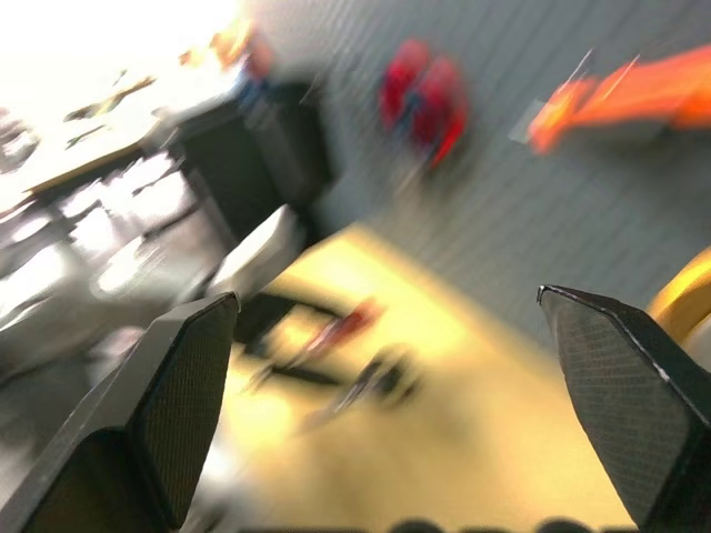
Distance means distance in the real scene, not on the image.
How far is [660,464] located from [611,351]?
0.019 meters

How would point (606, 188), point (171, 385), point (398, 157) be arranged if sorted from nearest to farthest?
point (171, 385) < point (606, 188) < point (398, 157)

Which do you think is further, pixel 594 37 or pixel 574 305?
pixel 594 37

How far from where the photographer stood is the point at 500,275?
44.7cm

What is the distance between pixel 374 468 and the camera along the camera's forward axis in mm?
373

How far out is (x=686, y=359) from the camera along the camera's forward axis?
0.068m

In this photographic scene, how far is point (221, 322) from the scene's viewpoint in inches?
3.78

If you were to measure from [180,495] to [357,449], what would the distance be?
34.4 cm

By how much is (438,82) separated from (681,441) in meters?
0.338

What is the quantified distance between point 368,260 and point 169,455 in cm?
53.2

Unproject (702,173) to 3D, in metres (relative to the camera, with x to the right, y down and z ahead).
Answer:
(0.187, -0.050, 0.228)

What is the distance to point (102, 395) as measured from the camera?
6.5 centimetres

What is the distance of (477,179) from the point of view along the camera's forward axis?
1.277ft

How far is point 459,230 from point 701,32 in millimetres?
283

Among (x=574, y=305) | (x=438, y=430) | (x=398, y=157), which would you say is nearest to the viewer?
(x=574, y=305)

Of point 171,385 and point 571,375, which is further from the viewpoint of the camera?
point 571,375

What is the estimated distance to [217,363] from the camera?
3.64 inches

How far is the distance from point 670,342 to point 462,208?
376mm

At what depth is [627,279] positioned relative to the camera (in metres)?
0.322

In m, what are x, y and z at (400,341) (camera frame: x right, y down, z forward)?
(0.055, 0.079, 0.466)

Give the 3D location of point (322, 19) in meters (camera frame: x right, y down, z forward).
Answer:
(-0.026, -0.254, 0.446)

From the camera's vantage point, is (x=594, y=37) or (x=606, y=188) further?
(x=606, y=188)

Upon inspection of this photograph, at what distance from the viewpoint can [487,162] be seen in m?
0.363
